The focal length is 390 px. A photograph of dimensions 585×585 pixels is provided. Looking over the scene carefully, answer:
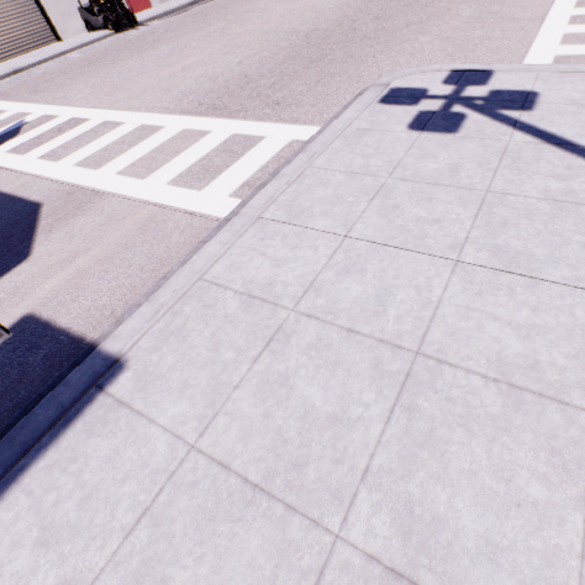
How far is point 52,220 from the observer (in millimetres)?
6811

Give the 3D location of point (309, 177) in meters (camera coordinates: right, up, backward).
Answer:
(0.25, 1.64, -5.44)

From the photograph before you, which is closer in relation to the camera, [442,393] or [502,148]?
[442,393]

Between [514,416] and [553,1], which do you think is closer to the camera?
[514,416]

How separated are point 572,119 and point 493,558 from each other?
549cm

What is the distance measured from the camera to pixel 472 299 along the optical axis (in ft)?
11.3

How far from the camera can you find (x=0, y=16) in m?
16.7

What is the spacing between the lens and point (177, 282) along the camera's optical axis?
4522mm

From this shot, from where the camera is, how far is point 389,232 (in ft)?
14.0

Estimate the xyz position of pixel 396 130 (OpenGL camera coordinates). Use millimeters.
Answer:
(1634, 2541, -5823)

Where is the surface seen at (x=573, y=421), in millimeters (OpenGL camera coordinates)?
(1898, -864, -2587)

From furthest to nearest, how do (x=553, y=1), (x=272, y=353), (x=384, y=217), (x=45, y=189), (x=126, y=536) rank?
(x=553, y=1), (x=45, y=189), (x=384, y=217), (x=272, y=353), (x=126, y=536)

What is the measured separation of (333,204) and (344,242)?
756 mm

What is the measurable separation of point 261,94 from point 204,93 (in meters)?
1.79

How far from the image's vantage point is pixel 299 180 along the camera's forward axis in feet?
17.8

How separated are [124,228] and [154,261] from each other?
3.78ft

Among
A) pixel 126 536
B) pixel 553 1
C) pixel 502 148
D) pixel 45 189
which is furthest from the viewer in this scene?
pixel 553 1

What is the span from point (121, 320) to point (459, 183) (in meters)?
4.25

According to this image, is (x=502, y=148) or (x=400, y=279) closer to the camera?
(x=400, y=279)

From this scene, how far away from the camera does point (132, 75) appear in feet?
40.8

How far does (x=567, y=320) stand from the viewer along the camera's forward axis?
3067mm

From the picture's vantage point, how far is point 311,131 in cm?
703

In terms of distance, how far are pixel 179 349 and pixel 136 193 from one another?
157 inches
